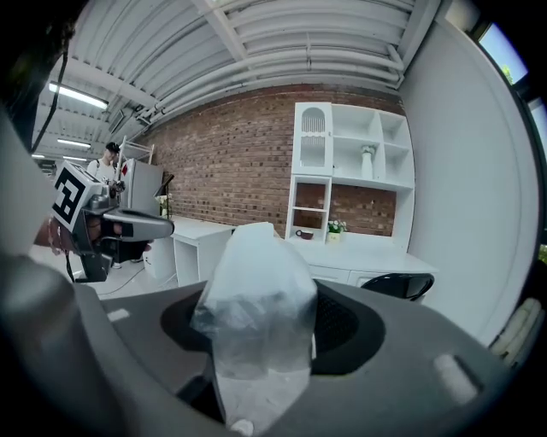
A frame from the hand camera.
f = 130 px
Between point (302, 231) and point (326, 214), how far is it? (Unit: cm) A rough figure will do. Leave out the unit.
22
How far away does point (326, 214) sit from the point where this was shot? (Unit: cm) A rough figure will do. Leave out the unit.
89
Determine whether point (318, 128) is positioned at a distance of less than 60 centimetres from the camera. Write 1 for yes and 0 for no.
0
